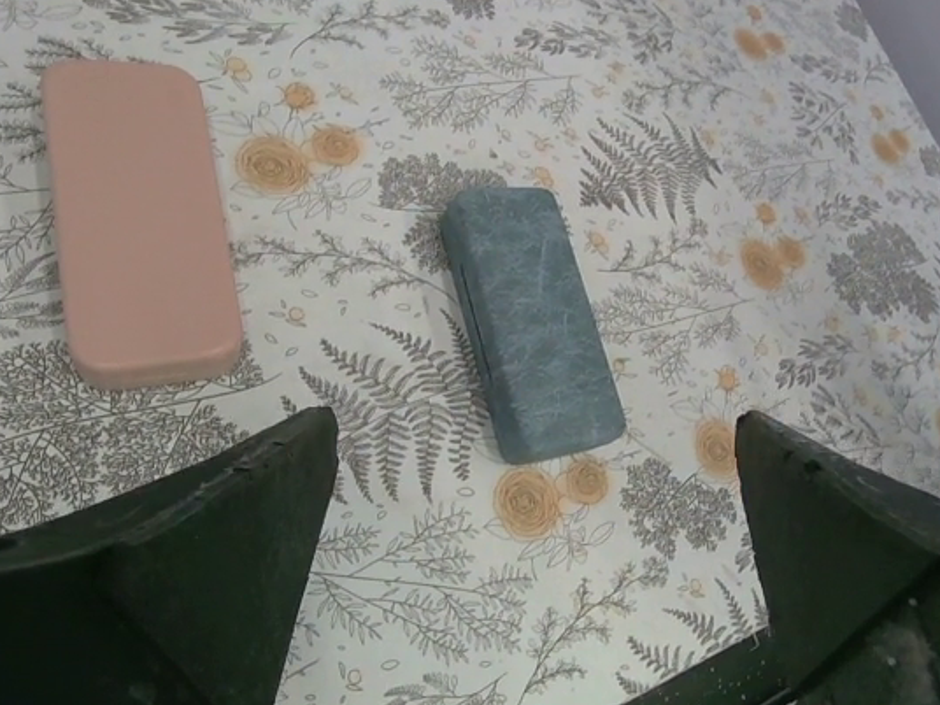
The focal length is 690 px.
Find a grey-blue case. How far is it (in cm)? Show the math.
Position in the image: (521, 291)
Endpoints: (495, 188), (567, 453)
Apparent size = √((567 - 495)² + (453 - 188)²) = 275 px
Real size ≈ 16.1 cm
Distance from the camera = focal length × real size / apparent size = 690 × 16.1 / 275 = 40.4 cm
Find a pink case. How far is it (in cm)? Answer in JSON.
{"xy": [146, 276], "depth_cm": 30.3}
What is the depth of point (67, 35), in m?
0.364
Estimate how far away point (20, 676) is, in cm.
6.1
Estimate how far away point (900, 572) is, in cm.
8.0
